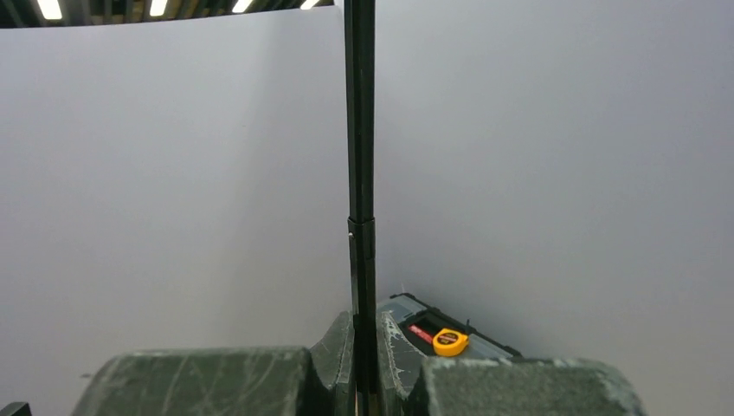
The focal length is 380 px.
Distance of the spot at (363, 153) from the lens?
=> about 3.4 inches
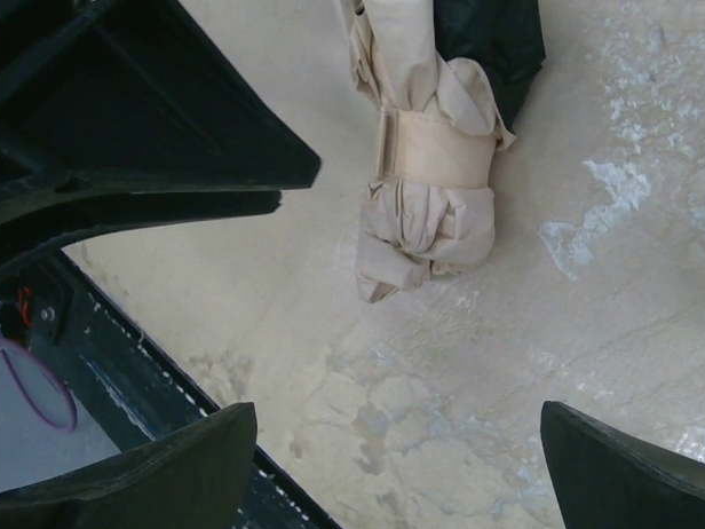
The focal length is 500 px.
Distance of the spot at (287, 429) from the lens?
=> about 14.4 inches
